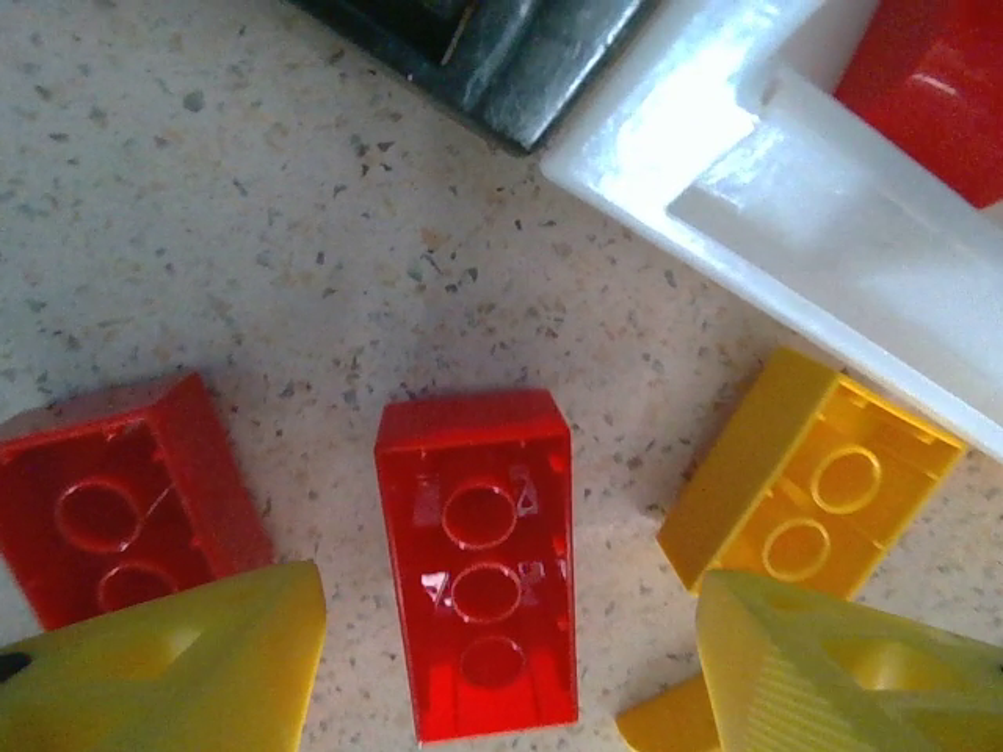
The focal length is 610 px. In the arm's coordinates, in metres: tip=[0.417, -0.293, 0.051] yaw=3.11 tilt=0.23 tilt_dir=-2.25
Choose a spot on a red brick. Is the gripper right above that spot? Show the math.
Red brick: pixel (478, 580)
Spot straight below the gripper: (499, 550)
Error right in the image ≈ -0.004 m
Error up in the image ≈ -0.005 m
Image right, in the arm's axes = (cos(yaw), sin(yaw)) = (cos(3.11), sin(3.11)) = (-1.000, 0.032)
Image up, in the arm's axes = (-sin(yaw), cos(yaw)) = (-0.032, -1.000)
Move = error right · image right + error up · image up = -0.004 · (-1.000, 0.032) + (-0.005) · (-0.032, -1.000) = (0.004, 0.005) m
New position = tip + move = (0.417, -0.293) + (0.004, 0.005) = (0.421, -0.288) m
Length of the move = √(0.004² + 0.005²) = 0.006 m
Lined up (within 0.02 m)? 0.006 < 0.02, so yes
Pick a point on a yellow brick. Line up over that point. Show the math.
Yellow brick: pixel (807, 494)
Spot straight below the gripper: (499, 550)
Error right in the image ≈ 0.056 m
Error up in the image ≈ 0.008 m
Image right, in the arm's axes = (cos(yaw), sin(yaw)) = (cos(3.11), sin(3.11)) = (-1.000, 0.032)
Image up, in the arm's axes = (-sin(yaw), cos(yaw)) = (-0.032, -1.000)
Move = error right · image right + error up · image up = 0.056 · (-1.000, 0.032) + 0.008 · (-0.032, -1.000) = (-0.056, -0.006) m
New position = tip + move = (0.417, -0.293) + (-0.056, -0.006) = (0.361, -0.299) m
Length of the move = √((-0.056)² + (-0.006)²) = 0.056 m
Lined up before the move (within 0.02 m)? 0.056 ≥ 0.02, so no
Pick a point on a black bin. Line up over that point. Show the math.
Black bin: pixel (485, 47)
Spot straight below the gripper: (499, 550)
Error right in the image ≈ -0.004 m
Error up in the image ≈ 0.076 m
Image right, in the arm's axes = (cos(yaw), sin(yaw)) = (cos(3.11), sin(3.11)) = (-1.000, 0.032)
Image up, in the arm's axes = (-sin(yaw), cos(yaw)) = (-0.032, -1.000)
Move = error right · image right + error up · image up = -0.004 · (-1.000, 0.032) + 0.076 · (-0.032, -1.000) = (0.002, -0.076) m
New position = tip + move = (0.417, -0.293) + (0.002, -0.076) = (0.419, -0.369) m
Length of the move = √(0.002² + (-0.076)²) = 0.076 m
Lined up before the move (within 0.02 m)? 0.076 ≥ 0.02, so no
